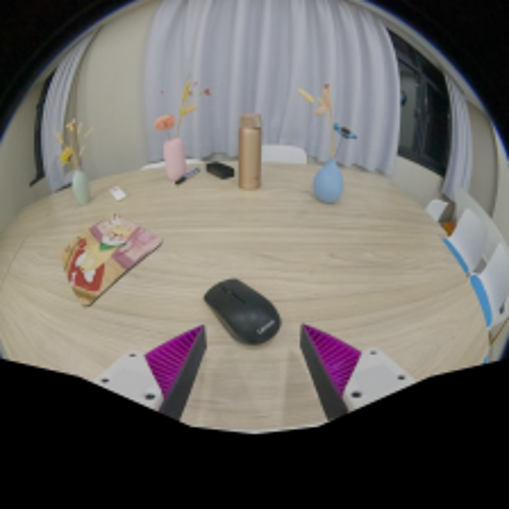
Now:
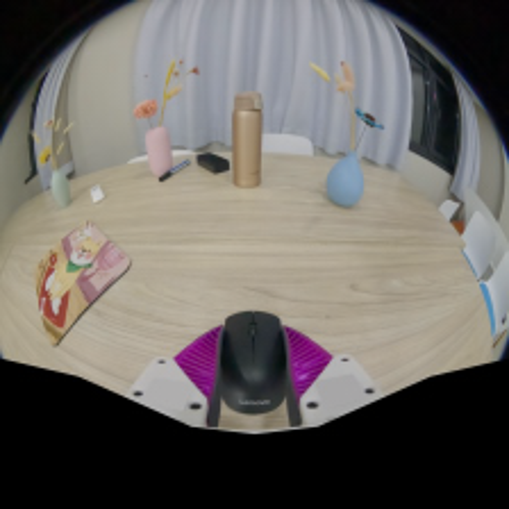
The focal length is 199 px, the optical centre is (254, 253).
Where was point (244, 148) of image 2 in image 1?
[247, 158]
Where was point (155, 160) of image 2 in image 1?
[172, 166]
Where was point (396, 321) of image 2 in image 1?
[368, 280]
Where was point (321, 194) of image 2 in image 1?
[309, 194]
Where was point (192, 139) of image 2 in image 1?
[198, 149]
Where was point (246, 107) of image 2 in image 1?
[249, 126]
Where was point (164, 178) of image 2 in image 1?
[180, 182]
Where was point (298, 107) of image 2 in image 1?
[293, 120]
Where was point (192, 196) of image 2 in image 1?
[206, 196]
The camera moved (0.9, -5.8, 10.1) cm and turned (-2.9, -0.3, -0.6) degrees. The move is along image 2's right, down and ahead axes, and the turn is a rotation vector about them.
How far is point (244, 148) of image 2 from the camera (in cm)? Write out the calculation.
Match in image 1: (247, 158)
Lens distortion: too large to triangulate
Depth ≈ 37.3 cm
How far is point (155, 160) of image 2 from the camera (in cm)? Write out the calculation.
Match in image 1: (172, 166)
Lens distortion: too large to triangulate
Depth ≈ 44.9 cm
